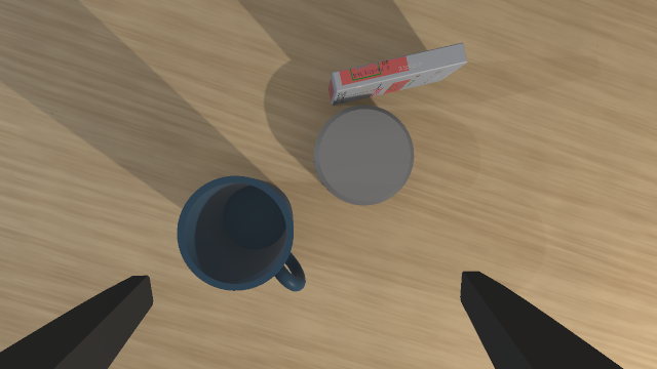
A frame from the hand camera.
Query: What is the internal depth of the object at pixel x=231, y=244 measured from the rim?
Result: 10 cm
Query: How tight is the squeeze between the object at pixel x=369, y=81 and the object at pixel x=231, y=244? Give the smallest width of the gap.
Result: 9 cm
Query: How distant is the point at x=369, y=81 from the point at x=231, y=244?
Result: 18 cm
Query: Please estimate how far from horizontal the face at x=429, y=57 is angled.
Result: 0°
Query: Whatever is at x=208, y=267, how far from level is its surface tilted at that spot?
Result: 88°
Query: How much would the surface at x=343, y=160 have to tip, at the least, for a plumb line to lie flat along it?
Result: 90°
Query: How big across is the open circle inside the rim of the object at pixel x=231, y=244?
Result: 7 cm
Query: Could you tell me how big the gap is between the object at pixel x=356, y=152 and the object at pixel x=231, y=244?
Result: 3 cm
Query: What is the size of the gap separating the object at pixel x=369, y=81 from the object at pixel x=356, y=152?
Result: 1 cm
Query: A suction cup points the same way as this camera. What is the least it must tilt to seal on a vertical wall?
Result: 87°
